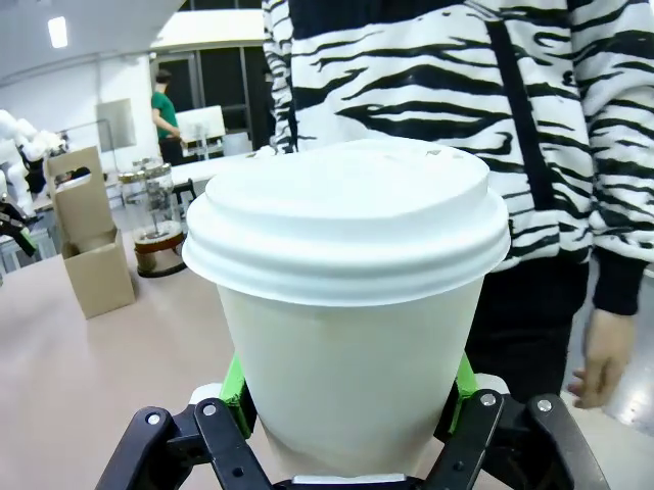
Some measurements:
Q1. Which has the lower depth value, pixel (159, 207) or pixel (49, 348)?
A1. pixel (49, 348)

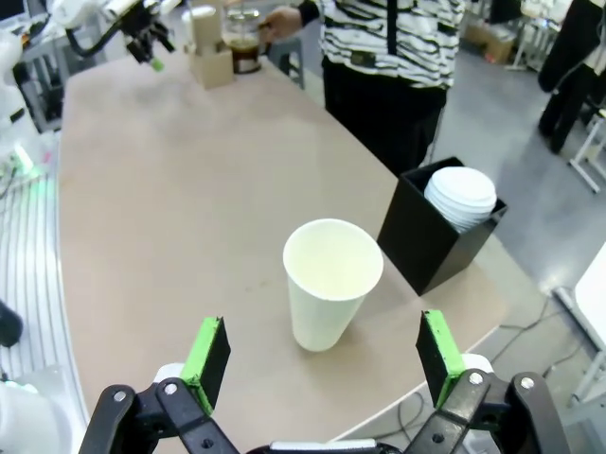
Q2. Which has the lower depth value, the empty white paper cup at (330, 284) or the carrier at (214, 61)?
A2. the empty white paper cup

